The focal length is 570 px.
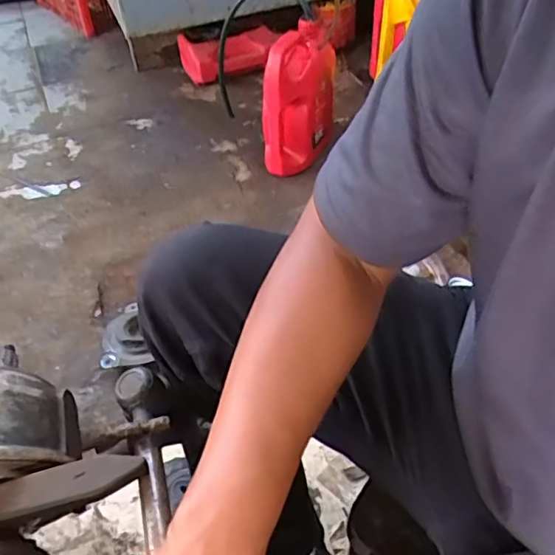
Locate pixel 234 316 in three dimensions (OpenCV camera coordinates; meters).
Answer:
(-0.035, 0.032, 0.456)

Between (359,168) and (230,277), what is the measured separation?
16.7 centimetres

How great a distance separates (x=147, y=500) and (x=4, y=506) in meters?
0.102

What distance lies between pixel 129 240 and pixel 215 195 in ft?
0.671

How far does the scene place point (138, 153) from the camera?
1.308 meters

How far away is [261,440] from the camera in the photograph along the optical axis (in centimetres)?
32.0

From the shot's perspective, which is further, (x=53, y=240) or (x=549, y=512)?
(x=53, y=240)

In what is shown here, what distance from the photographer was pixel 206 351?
44.8 centimetres

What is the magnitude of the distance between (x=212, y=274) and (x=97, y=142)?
3.203 feet

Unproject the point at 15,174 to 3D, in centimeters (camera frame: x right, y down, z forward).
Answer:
(-58.5, -22.9, 126.1)

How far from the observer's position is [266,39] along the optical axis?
57.57 inches

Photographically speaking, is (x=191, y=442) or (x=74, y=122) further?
(x=74, y=122)

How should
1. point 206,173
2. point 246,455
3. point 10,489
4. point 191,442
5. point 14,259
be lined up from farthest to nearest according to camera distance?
point 206,173, point 14,259, point 191,442, point 10,489, point 246,455

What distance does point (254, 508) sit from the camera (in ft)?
1.022

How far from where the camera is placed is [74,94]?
1.508 metres

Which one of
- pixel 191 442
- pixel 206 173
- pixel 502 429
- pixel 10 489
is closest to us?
pixel 502 429

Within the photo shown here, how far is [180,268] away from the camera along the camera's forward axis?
1.501 ft

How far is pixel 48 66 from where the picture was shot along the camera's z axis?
1.598 meters

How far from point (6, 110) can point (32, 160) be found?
0.925ft

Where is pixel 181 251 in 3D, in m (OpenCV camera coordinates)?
(-0.079, -0.022, 0.466)

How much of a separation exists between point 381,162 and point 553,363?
14.4 cm

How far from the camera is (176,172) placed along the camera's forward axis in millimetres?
1235

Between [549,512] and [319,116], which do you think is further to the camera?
[319,116]
